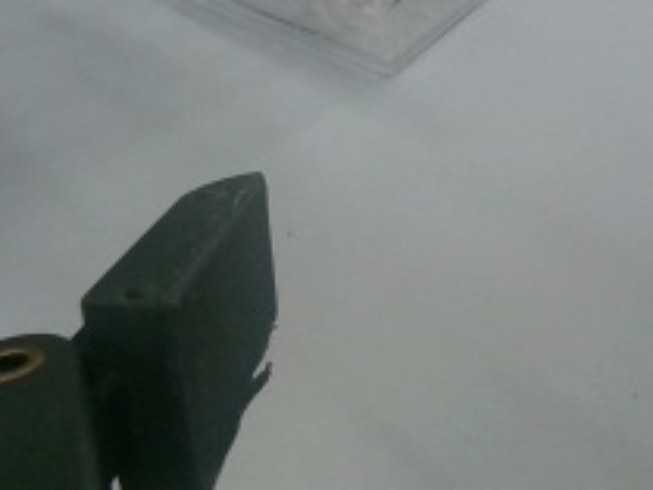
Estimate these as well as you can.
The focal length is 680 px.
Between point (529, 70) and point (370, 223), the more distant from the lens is point (529, 70).
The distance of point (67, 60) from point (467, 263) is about 22.6 centimetres.
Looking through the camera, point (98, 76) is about 32.9 centimetres away.
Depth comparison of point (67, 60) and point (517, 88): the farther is point (67, 60).
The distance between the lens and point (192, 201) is 9.5 centimetres.
